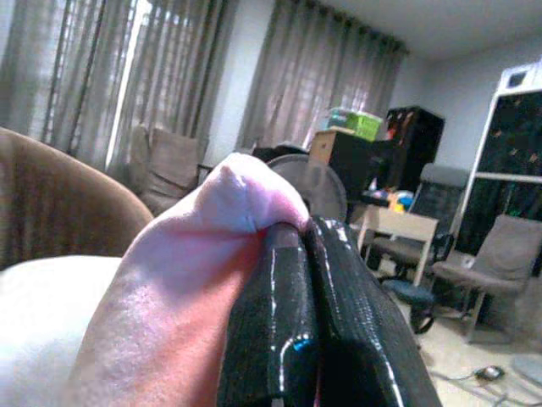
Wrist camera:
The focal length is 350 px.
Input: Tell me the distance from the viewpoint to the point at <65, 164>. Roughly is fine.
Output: ~75 cm
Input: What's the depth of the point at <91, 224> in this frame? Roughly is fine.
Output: ~74 cm
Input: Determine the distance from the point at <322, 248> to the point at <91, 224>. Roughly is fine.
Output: ~77 cm
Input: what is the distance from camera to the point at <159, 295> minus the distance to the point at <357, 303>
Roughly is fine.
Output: ~3 cm
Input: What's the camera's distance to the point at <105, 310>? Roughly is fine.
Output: ~10 cm
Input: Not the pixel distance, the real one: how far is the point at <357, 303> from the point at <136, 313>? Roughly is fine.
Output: ~6 cm
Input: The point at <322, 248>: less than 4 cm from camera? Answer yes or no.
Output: no
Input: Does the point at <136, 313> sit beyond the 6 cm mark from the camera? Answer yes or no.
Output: yes
